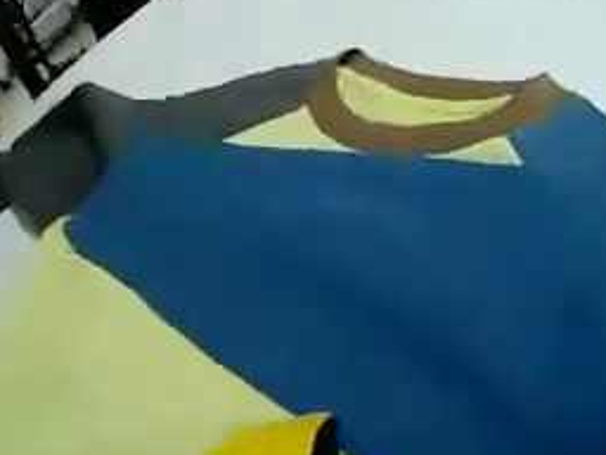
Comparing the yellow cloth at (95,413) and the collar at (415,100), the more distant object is the collar.
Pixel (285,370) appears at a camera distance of 17 cm.
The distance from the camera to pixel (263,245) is 21 cm.
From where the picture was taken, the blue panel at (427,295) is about 17 cm away.
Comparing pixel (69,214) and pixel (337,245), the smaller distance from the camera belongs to pixel (337,245).
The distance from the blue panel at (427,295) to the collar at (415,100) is 12 cm.
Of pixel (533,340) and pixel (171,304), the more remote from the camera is pixel (171,304).
